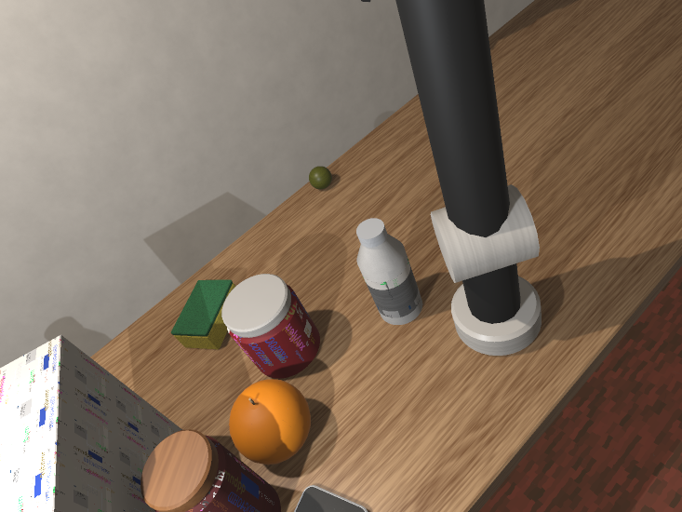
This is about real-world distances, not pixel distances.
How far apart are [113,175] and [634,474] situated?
1147 mm

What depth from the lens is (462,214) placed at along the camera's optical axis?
40.9 centimetres

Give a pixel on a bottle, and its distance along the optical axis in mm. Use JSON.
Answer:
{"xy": [388, 274], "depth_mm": 524}

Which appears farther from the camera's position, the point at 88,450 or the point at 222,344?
the point at 222,344

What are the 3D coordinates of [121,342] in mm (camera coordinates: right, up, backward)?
(-322, -126, -725)

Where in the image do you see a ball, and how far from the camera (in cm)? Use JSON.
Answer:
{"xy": [320, 177], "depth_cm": 78.8}

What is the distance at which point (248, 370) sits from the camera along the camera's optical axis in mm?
615

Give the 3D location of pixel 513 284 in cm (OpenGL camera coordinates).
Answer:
(16.6, -2.7, -47.7)

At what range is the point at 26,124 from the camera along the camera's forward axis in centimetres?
84.4

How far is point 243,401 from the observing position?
49.5cm

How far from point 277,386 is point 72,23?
0.725m

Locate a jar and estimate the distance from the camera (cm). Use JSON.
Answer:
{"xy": [207, 487], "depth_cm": 38.5}

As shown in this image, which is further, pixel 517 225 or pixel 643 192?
pixel 643 192

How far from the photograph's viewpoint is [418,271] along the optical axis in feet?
2.084

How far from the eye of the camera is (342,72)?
1209mm

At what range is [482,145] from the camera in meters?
0.361

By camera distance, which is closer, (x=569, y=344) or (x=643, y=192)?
(x=569, y=344)

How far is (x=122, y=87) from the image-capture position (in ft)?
3.000

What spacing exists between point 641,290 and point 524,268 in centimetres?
12.0

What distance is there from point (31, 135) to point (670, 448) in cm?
129.9
